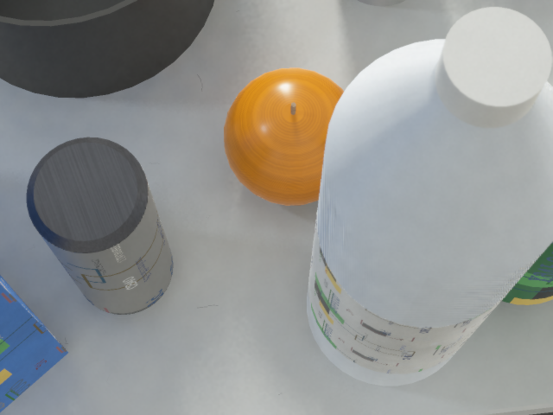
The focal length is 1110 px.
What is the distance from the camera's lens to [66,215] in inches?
18.73

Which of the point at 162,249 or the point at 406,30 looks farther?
the point at 406,30

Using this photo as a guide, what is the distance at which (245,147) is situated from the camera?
56.8cm

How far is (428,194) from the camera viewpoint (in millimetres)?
343

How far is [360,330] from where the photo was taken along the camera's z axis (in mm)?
481

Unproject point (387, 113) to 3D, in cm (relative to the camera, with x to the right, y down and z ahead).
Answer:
(3.5, -2.9, 34.7)

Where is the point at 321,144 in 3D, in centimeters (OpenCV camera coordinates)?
(2.3, -3.2, 56.2)

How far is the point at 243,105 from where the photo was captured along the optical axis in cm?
57.4

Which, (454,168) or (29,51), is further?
(29,51)

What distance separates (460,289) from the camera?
378mm

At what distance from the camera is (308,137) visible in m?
0.560

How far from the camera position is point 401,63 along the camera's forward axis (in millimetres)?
360

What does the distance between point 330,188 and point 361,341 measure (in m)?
0.141

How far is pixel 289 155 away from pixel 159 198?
3.75 inches

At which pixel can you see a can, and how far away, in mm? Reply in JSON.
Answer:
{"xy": [101, 223], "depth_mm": 475}

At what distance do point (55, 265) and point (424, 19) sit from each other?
0.256 metres

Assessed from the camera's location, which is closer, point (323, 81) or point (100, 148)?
point (100, 148)

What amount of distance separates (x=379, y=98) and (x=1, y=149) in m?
0.332
